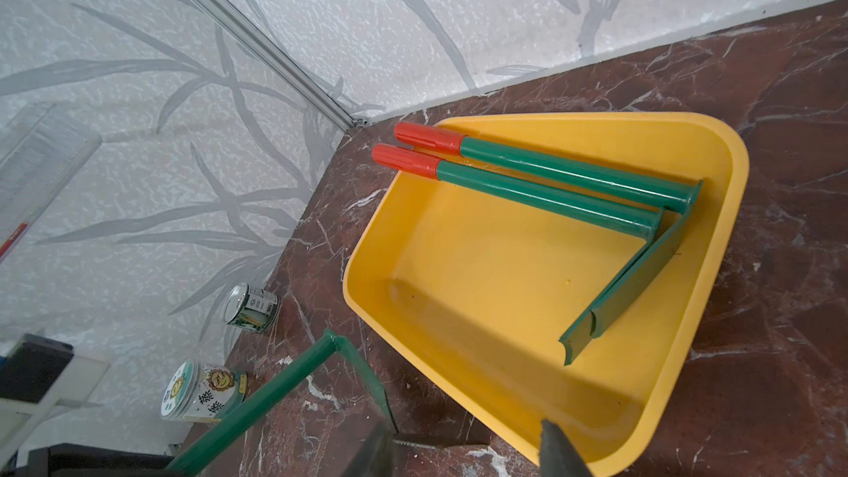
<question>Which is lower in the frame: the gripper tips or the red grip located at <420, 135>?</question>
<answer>The gripper tips</answer>
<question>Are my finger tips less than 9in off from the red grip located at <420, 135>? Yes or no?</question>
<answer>No</answer>
